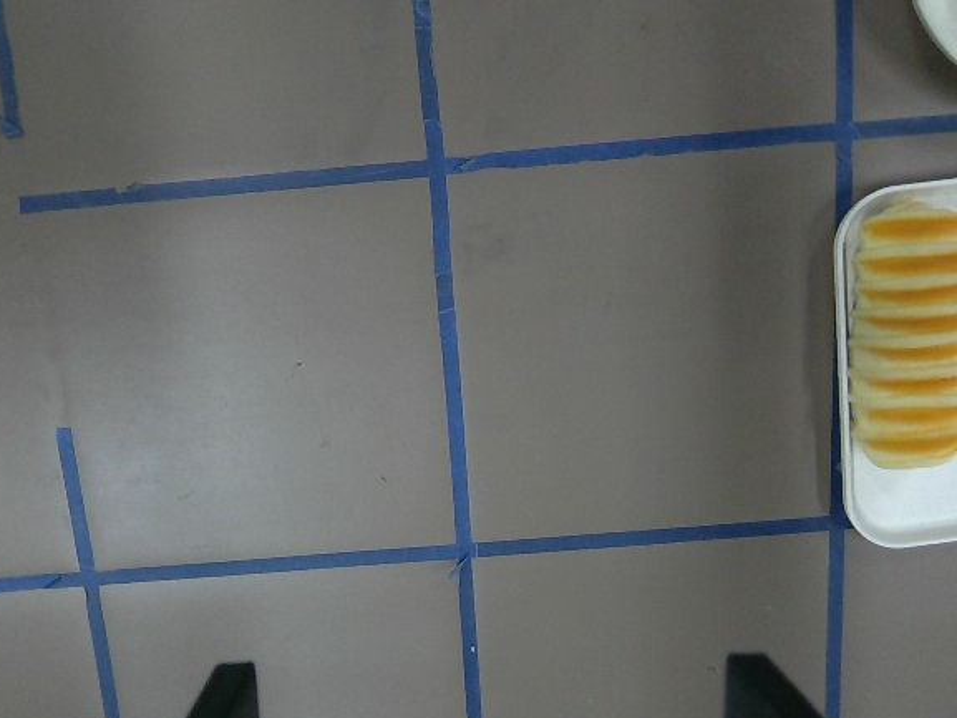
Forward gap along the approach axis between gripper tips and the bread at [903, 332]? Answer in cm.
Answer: 27.7 cm
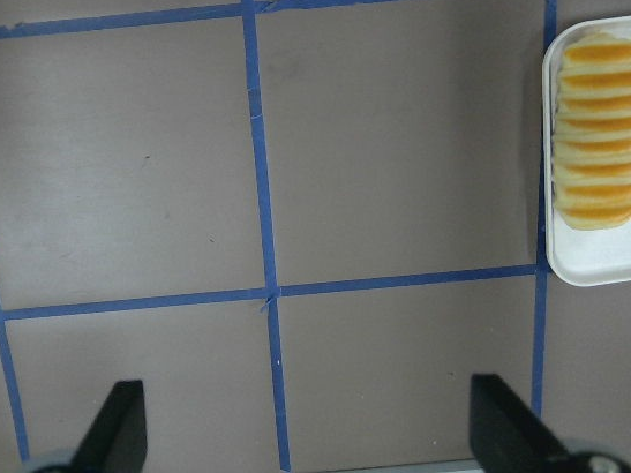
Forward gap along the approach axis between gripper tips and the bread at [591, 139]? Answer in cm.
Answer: 25.5 cm
